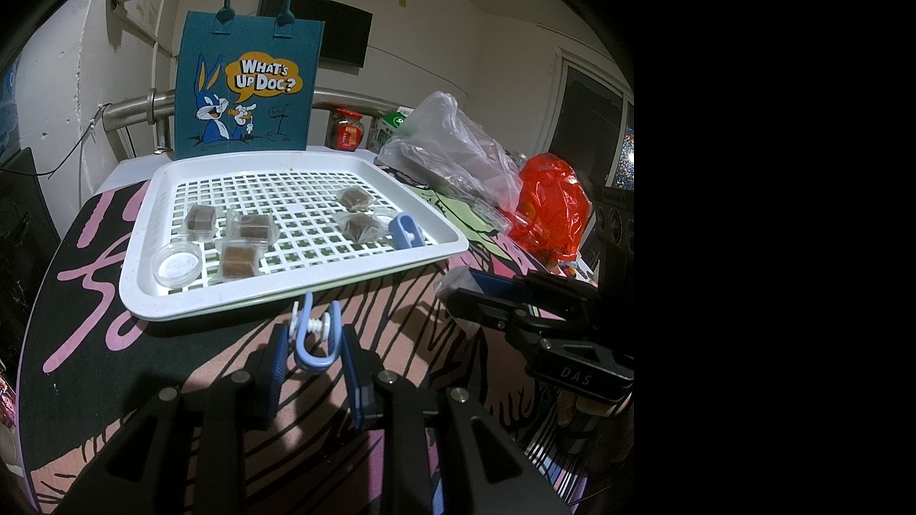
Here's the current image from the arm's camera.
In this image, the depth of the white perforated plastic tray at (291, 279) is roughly 14.4 cm.
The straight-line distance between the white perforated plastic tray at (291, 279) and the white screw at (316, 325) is 3.5 cm.
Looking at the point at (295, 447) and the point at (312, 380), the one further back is the point at (312, 380).
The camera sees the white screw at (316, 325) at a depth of 12.2 cm.
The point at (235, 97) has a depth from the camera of 33.9 cm.
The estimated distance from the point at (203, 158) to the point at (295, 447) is 33.4 cm.
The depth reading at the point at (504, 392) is 13.2 cm.
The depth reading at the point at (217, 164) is 29.3 cm.
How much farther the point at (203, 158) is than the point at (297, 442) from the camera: 17.7 cm.
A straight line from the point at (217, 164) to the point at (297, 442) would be 32.4 cm long.
